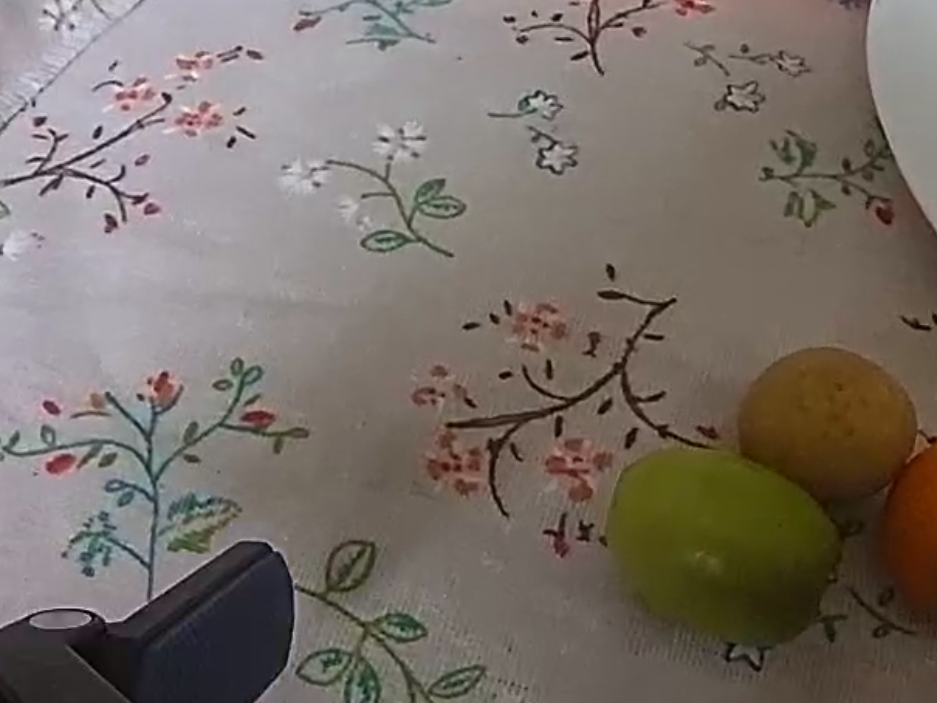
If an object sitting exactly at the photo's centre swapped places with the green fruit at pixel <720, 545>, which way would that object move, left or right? right
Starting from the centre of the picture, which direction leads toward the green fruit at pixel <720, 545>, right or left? right
